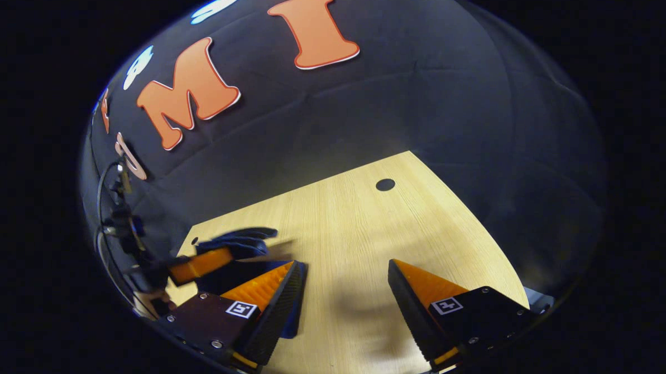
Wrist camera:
### farther from camera: the point at <345, 242> than the point at <324, 129>? Return a boolean.
false

### Of the point at <372, 145> and the point at <324, 97>, which lies nearer to the camera?
the point at <324, 97>

### Report the depth value at the point at <343, 156>.
22.0 in

### I need to know which of the point at <370, 102> and the point at <344, 144> is farther from the camera.
the point at <344, 144>

